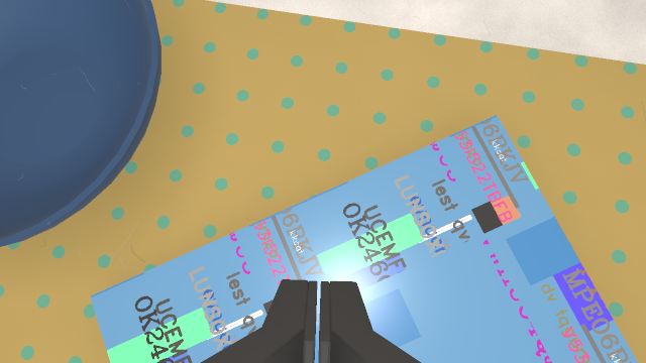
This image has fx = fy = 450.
Straight-line range from the fingertips to the surface at (403,329): 8.4 centimetres.
Aligning the TCP with the bowl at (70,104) requires a shift to the left.
Of the book and the surface at (526,77), the one with less distance to the fingertips is the book.
The along-axis distance from the fingertips to the bowl works out to 12.3 centimetres.
The straight-line distance between the gripper tips and the surface at (311,131) is 12.3 centimetres.
To point right at the bowl, the image-frame shift for the gripper is up.
